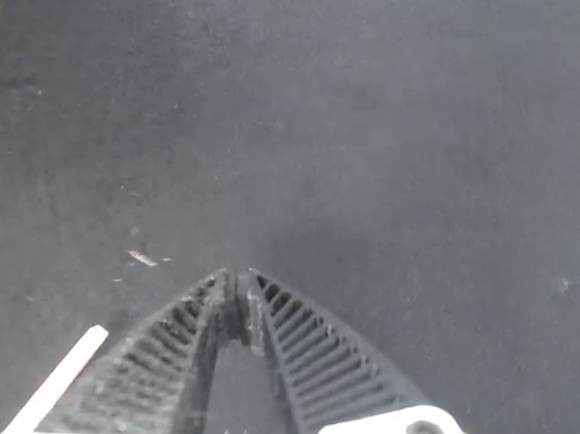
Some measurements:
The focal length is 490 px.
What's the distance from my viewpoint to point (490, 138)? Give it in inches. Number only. 6.7
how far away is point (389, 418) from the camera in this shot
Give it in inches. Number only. 3.3
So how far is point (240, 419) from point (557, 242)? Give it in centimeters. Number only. 11.9
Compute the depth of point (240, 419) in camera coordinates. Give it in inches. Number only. 5.7
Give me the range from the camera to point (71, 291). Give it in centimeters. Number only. 14.2
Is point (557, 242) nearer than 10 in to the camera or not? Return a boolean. True
